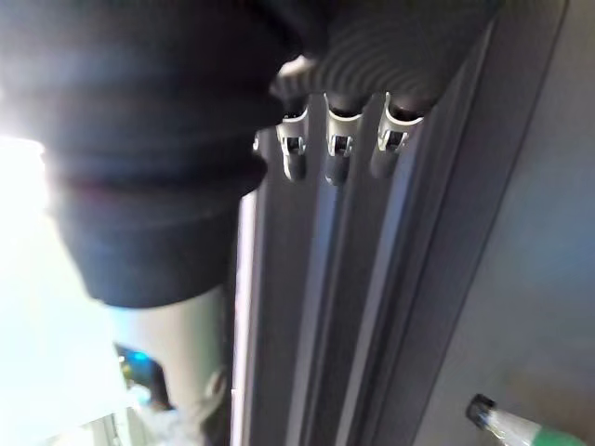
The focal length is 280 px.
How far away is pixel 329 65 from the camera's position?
71mm

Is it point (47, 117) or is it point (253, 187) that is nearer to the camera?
point (47, 117)

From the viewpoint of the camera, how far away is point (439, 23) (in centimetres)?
6.8

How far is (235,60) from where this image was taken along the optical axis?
5.0 cm

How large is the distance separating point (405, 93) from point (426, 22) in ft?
0.082

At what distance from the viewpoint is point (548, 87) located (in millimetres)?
256

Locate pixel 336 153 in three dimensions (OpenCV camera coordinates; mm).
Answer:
(29, -51, 178)

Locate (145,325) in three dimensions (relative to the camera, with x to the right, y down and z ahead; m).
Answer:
(-0.034, 0.022, 0.066)

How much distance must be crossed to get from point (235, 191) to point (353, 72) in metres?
0.047

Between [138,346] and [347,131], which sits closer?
[138,346]

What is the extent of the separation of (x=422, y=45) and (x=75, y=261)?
0.328 feet

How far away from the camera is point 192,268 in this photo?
0.208ft

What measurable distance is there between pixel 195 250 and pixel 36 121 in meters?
0.035

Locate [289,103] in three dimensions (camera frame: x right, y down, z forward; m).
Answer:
(0.000, -0.055, 0.118)

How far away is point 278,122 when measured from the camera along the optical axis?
2.58 inches

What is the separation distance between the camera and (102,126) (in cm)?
4.5

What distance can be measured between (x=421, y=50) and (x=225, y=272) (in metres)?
0.079

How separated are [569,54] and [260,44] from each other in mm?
328

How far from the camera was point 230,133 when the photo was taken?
2.12 inches

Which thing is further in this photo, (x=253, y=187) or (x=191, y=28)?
(x=253, y=187)

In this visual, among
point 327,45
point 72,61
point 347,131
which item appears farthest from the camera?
point 347,131

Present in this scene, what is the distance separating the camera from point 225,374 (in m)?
0.090

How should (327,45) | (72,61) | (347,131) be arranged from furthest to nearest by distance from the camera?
(347,131) → (327,45) → (72,61)
